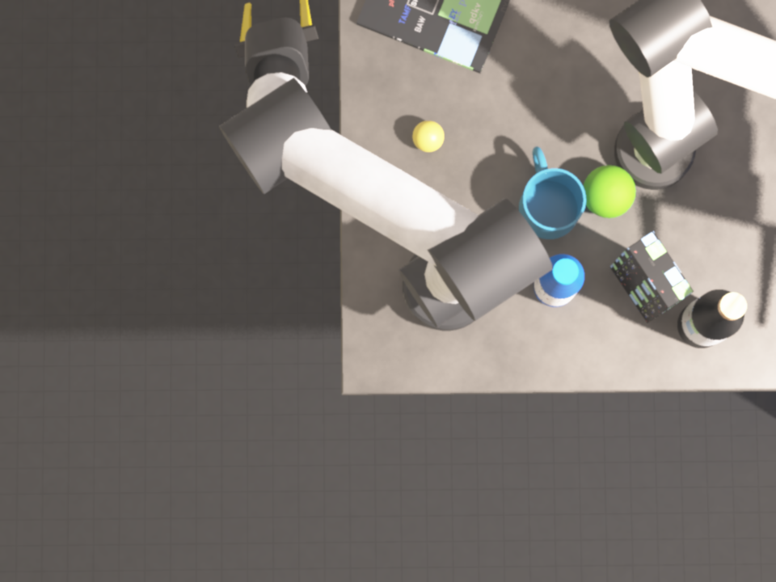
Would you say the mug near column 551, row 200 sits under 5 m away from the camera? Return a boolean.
True
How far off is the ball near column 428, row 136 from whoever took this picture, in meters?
About 2.45 m
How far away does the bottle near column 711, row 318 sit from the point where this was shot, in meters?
About 2.29 m
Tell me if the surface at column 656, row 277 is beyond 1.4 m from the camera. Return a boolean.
True
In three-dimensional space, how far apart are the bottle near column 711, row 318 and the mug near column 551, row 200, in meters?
About 0.29 m
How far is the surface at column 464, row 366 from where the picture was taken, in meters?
About 2.46 m
